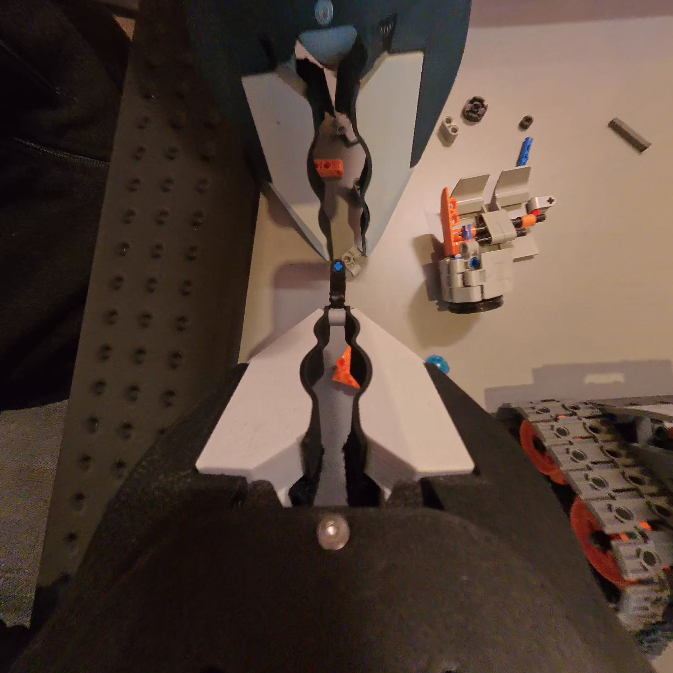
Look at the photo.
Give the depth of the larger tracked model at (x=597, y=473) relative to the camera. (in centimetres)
12.3 centimetres, roughly.
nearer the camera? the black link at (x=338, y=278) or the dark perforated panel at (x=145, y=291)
The black link is in front.
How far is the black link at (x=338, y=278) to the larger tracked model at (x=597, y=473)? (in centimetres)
Close to 14.5 centimetres.
